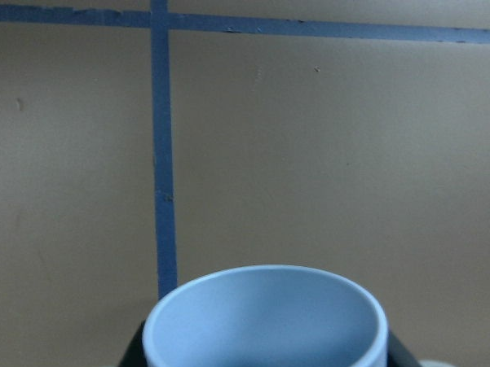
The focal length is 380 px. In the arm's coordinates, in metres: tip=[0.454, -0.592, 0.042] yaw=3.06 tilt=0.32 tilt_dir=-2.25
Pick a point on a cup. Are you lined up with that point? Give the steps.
Cup: at (270, 327)
Going straight down, the gripper lands at: (258, 332)
Error right in the image ≈ 0.005 m
Error up in the image ≈ 0.001 m
Image right, in the arm's axes = (cos(yaw), sin(yaw)) = (cos(3.06), sin(3.06)) = (-0.997, 0.082)
Image up, in the arm's axes = (-sin(yaw), cos(yaw)) = (-0.082, -0.997)
Move = error right · image right + error up · image up = 0.005 · (-0.997, 0.082) + 0.001 · (-0.082, -0.997) = (-0.005, -0.001) m
New position = tip + move = (0.454, -0.592) + (-0.005, -0.001) = (0.449, -0.593) m
Distance to move = √((-0.005)² + (-0.001)²) = 0.005 m
Lined up (within 0.02 m)? 0.005 < 0.02, so yes
